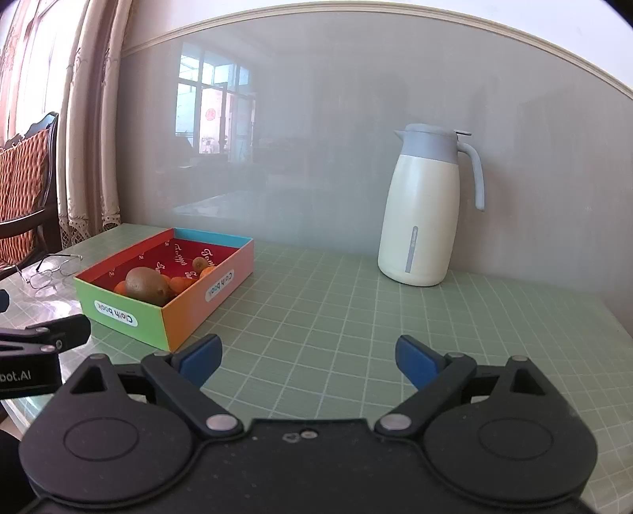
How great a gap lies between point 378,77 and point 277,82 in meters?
0.21

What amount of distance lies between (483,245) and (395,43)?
449 mm

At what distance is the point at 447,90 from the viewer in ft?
1.48

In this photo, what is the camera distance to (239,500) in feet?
0.12

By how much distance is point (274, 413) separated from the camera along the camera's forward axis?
0.23 metres

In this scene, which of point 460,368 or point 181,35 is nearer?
point 460,368

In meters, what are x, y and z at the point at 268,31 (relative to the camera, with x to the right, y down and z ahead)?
(-0.091, -0.522, 0.491)

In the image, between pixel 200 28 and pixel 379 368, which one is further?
pixel 200 28

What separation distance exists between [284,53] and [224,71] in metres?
0.15

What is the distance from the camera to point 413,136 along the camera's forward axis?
1.350 ft

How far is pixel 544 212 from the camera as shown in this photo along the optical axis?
467 millimetres

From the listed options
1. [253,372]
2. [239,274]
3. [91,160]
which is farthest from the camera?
[91,160]

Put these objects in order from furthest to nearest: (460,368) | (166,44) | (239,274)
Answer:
(166,44)
(239,274)
(460,368)

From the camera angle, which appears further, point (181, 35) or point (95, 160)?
point (95, 160)

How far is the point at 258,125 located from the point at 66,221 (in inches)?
24.24

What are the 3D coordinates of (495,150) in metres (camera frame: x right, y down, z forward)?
(0.365, -0.232, 0.462)

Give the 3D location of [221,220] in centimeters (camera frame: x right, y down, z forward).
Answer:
(-21.1, -11.5, 67.9)

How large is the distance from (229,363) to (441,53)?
637mm

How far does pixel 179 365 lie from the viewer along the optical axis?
0.09m

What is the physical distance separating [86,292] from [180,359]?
0.30 m

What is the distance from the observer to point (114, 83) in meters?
0.56

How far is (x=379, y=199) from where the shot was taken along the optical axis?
1.854 feet

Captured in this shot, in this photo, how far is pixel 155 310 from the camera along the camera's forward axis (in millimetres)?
256
